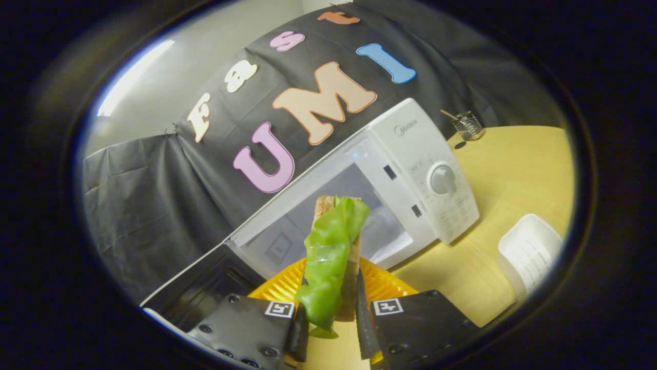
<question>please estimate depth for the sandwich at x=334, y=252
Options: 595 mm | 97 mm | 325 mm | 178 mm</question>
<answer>97 mm</answer>
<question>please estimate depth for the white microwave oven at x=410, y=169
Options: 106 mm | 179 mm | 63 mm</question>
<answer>179 mm</answer>
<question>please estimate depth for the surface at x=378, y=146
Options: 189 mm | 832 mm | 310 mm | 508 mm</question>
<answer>189 mm</answer>
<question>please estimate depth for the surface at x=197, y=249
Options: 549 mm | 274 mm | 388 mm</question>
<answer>549 mm</answer>
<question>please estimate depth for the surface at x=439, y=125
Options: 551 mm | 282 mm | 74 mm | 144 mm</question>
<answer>551 mm</answer>
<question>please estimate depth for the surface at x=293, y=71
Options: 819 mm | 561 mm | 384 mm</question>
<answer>561 mm</answer>
